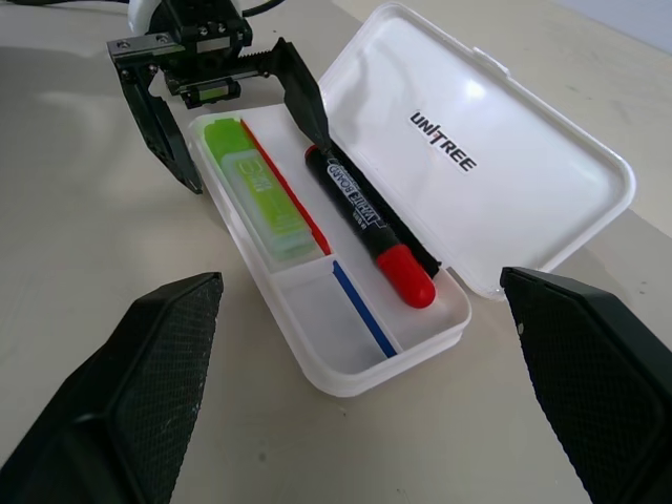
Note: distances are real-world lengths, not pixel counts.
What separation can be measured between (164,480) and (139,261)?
0.535ft

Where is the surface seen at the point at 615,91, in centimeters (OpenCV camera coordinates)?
(31.1, -17.4, 44.4)

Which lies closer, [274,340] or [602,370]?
[602,370]

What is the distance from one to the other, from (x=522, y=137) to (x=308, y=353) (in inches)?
6.22

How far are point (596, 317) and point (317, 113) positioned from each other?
8.27 inches

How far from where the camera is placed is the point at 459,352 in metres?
0.198

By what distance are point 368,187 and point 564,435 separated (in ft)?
0.601

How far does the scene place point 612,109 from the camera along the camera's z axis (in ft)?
1.350

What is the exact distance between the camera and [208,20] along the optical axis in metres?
0.217

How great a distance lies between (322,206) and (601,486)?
0.666ft

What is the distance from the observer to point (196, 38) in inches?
8.48

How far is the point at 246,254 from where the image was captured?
222 millimetres

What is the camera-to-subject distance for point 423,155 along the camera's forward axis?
0.248 meters

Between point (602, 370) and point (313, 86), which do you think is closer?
point (602, 370)

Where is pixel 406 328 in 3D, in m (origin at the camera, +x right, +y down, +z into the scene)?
(0.038, 0.038, 0.205)

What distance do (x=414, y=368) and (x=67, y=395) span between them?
6.17 inches

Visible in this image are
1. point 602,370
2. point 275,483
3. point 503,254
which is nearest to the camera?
point 602,370

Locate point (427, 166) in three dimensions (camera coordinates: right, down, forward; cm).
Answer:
(5.8, -5.1, 24.6)

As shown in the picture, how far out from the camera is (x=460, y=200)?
0.761 feet

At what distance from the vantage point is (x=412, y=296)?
0.674 feet

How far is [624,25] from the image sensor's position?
22.74 inches

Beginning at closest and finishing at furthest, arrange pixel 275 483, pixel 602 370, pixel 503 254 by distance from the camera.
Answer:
pixel 602 370 < pixel 275 483 < pixel 503 254

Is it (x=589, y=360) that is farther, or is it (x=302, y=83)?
(x=302, y=83)
